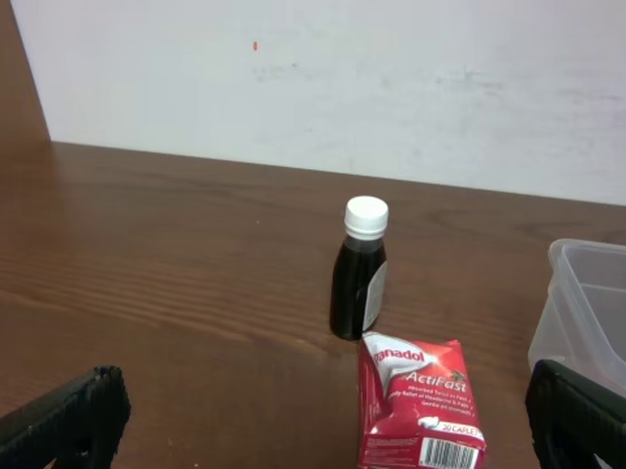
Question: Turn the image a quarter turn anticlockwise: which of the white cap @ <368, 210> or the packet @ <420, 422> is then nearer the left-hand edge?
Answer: The white cap.

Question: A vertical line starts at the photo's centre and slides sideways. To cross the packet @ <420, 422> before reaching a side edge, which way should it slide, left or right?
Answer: Right.

